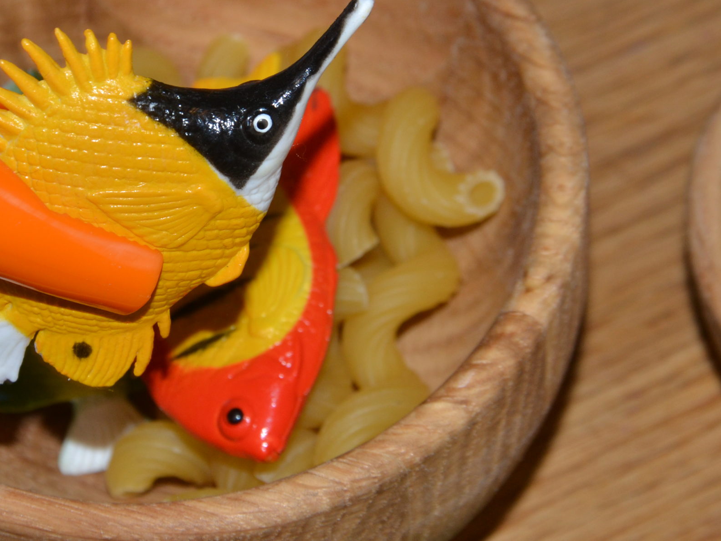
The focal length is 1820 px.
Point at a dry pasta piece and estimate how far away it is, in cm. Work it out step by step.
Location: (395, 311)
Endpoints: (353, 379), (444, 243)
Size in pixels = sqrt((444 - 353)^2 + (379 - 243)^2) = 164 px
True size: about 2.3 cm
Distance = focal length * true size / size in pixels = 1820 * 2.3 / 164 = 25.5 cm
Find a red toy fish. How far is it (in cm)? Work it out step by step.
Location: (262, 314)
Endpoints: (213, 444), (328, 101)
Size in pixels = sqrt((328 - 213)^2 + (444 - 101)^2) = 362 px
True size: about 5.0 cm
Distance = focal length * true size / size in pixels = 1820 * 5.0 / 362 = 25.1 cm
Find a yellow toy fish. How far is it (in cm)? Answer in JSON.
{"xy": [134, 187], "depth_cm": 22.1}
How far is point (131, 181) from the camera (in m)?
0.22
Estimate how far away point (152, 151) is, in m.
0.22
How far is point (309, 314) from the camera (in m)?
0.25
